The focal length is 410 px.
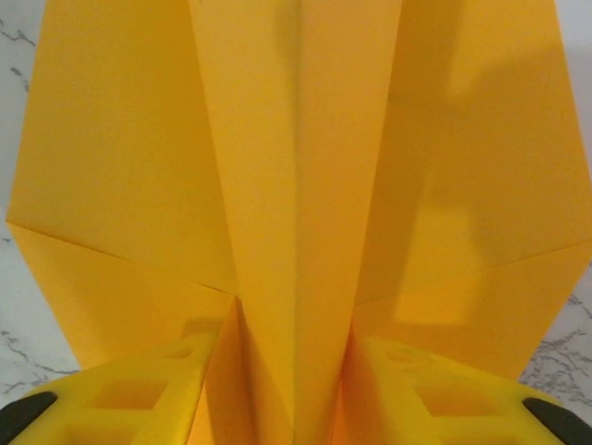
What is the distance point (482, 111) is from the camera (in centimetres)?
8.1

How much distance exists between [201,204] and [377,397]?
0.161 feet

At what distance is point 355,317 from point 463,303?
0.023 m

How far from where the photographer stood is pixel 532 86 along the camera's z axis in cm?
8.1

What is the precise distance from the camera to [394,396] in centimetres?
6.5

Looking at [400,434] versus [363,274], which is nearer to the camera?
[400,434]

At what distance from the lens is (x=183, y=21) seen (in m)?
0.083

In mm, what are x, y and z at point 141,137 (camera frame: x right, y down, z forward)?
(-32, -18, 84)

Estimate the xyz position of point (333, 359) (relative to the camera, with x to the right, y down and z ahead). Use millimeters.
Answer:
(7, 27, 81)

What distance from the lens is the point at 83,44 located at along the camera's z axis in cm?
8.6

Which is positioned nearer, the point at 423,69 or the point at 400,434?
the point at 400,434

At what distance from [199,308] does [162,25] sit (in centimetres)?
6.0

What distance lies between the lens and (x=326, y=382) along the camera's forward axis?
0.264 feet

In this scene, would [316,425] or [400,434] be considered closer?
[400,434]

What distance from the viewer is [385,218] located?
85mm

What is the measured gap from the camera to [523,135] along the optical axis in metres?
0.082
